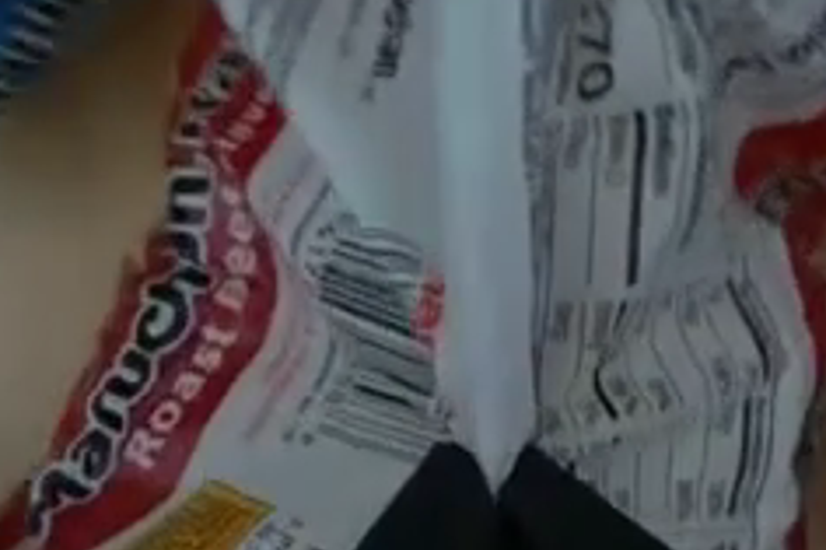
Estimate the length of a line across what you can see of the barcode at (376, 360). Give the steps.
Physical size ~ 2.4 cm
Endpoints: (371, 231), (380, 452)
Size in the image = sqrt((380 - 371)**2 + (452 - 231)**2) = 221 px
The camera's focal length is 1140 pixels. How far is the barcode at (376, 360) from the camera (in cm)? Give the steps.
Distance from the camera = focal length * physical size / size in the image = 1140 * 2.4 / 221 = 12.4 cm
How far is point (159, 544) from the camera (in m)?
0.136
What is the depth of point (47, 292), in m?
0.213
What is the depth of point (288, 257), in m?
0.133
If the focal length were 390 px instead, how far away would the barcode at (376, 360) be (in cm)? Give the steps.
Distance from the camera = focal length * physical size / size in the image = 390 * 2.4 / 221 = 4.2 cm
